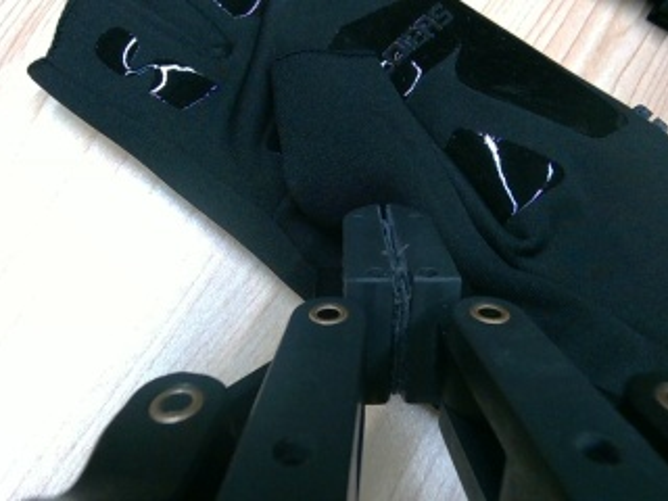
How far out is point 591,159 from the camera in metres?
0.115

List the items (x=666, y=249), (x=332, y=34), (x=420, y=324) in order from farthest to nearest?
(x=332, y=34) > (x=666, y=249) > (x=420, y=324)

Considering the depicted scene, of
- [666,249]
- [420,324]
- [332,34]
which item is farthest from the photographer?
[332,34]

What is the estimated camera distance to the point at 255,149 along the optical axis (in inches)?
4.36

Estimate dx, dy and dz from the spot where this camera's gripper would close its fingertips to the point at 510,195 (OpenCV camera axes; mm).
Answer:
(30, -16, 1)

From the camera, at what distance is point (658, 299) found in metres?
0.101

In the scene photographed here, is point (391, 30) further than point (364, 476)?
Yes

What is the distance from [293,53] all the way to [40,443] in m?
0.113

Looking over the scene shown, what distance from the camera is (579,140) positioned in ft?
0.384

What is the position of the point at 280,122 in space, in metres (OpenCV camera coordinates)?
(-0.013, -0.032, 0.113)

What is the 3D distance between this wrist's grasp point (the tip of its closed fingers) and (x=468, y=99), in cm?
5.0

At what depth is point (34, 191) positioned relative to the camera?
0.116 m

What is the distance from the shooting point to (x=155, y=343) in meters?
0.106

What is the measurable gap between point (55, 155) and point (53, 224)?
1.9 centimetres

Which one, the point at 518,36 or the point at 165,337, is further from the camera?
the point at 518,36

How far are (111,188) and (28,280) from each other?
29 millimetres

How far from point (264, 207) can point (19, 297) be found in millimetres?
61

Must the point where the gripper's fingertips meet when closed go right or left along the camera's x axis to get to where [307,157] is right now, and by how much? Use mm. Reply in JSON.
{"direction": "left", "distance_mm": 20}

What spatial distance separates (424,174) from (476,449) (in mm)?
68

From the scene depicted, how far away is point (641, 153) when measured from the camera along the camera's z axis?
117 mm

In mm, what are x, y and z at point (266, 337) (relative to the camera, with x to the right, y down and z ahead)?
(-16, 21, 108)

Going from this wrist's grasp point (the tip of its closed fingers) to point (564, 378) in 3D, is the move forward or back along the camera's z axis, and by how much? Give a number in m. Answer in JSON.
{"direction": "back", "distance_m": 0.053}

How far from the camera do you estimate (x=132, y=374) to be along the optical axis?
0.342 ft

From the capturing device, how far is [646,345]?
0.098m

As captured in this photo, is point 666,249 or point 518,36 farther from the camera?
point 518,36

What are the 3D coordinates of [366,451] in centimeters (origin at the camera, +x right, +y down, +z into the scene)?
(0.7, 4.5, 10.2)

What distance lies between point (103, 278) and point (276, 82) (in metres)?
0.065
